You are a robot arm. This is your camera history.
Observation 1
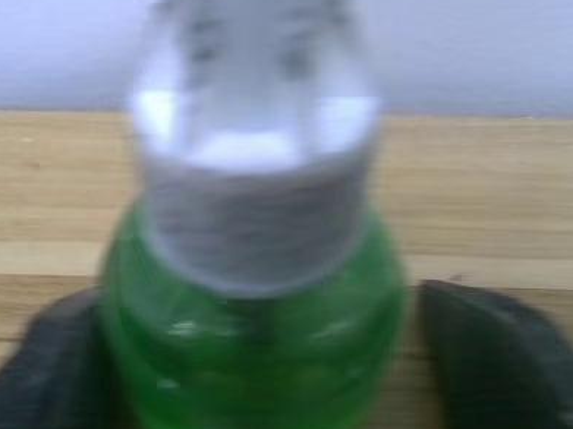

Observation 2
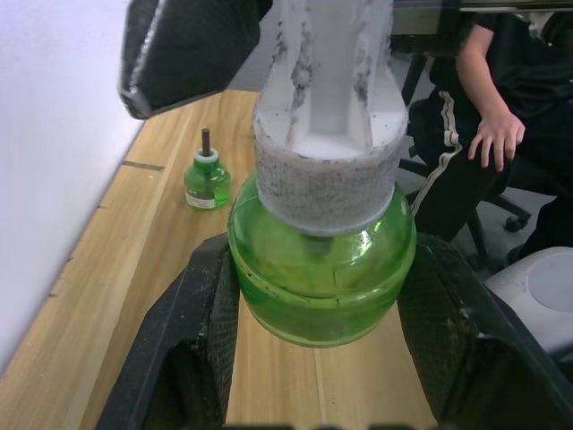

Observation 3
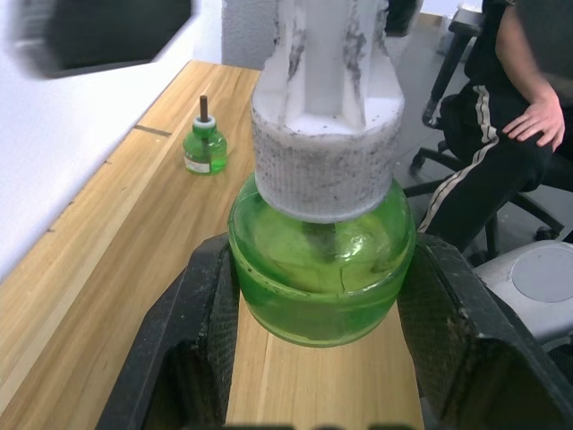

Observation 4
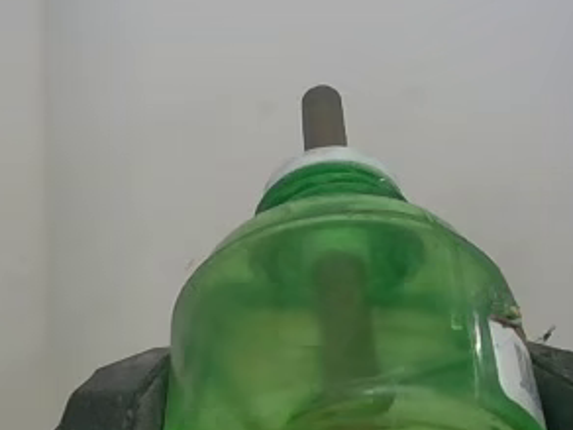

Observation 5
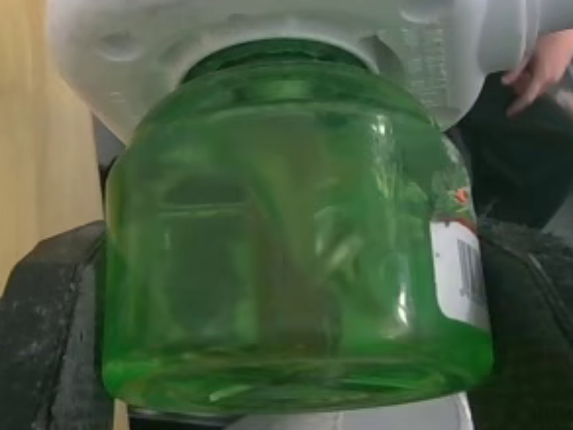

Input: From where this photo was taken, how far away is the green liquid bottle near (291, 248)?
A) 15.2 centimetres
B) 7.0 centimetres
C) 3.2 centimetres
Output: B
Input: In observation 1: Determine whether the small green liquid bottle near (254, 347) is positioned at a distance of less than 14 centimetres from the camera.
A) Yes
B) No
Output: A
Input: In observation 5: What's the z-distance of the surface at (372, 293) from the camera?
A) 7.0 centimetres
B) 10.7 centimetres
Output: A
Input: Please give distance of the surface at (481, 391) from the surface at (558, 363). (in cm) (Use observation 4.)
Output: 1.5 centimetres
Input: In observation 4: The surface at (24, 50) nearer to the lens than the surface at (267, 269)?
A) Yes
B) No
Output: B
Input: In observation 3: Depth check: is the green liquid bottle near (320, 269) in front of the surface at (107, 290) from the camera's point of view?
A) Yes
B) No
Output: A
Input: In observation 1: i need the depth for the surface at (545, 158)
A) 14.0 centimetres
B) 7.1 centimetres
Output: A
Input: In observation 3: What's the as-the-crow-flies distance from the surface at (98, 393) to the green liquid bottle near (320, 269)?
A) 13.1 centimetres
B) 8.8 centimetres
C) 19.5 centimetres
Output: C
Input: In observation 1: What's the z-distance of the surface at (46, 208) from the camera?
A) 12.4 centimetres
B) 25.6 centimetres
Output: A
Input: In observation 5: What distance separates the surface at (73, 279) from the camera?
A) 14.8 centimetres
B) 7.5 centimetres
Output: B
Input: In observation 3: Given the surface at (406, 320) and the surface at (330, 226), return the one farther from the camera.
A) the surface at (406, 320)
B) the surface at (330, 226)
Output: A
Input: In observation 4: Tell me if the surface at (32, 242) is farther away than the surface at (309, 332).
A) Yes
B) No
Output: A
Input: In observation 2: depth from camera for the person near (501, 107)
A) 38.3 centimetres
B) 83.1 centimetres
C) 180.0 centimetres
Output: B
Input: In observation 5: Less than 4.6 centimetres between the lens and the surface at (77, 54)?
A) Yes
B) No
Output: B
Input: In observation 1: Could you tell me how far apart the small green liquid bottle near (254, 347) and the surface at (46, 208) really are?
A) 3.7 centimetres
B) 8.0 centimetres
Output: B
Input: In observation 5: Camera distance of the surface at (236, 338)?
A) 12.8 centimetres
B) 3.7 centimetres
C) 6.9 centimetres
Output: C
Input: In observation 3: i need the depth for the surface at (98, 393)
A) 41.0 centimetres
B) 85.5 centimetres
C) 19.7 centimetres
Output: C
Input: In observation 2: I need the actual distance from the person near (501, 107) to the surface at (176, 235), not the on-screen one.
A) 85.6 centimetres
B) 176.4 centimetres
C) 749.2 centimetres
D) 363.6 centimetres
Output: A
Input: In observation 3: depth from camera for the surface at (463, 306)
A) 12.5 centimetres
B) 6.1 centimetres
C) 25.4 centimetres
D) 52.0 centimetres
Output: B
